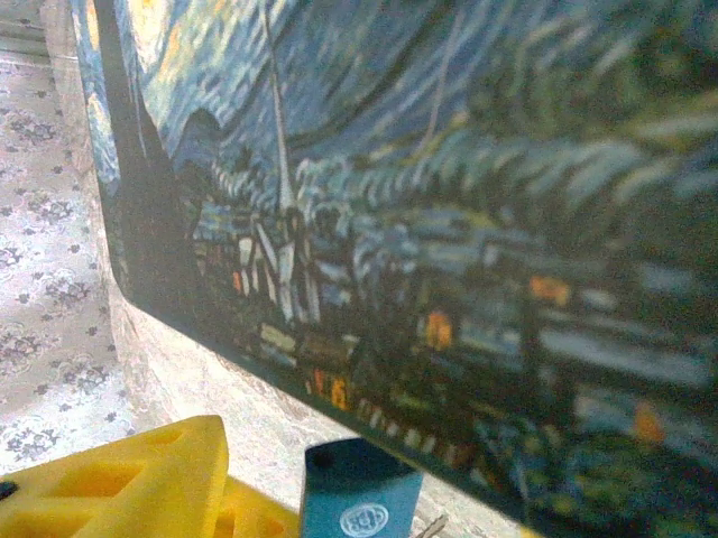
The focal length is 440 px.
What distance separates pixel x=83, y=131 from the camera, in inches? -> 18.9 inches
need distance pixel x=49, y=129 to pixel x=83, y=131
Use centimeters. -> 17.5 centimeters
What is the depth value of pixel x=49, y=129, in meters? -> 0.598 meters
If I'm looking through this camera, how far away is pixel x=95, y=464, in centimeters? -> 7.1 centimeters
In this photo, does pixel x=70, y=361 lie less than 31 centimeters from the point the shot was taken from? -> no
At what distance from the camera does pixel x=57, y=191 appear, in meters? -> 0.591 meters
